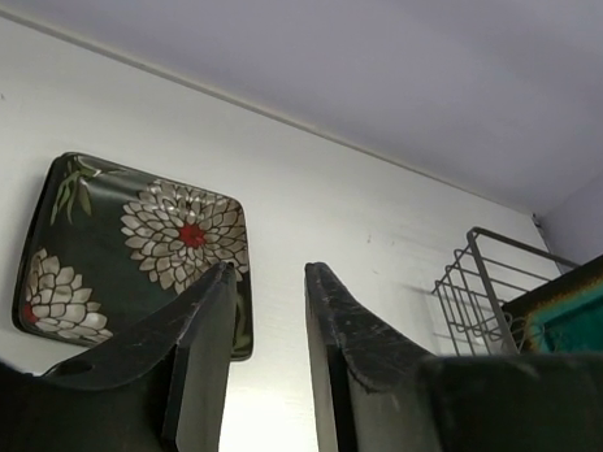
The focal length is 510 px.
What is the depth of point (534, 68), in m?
0.77
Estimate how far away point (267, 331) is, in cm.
49.8
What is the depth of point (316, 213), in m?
0.66
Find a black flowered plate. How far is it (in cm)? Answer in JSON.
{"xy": [121, 237], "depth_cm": 46.0}
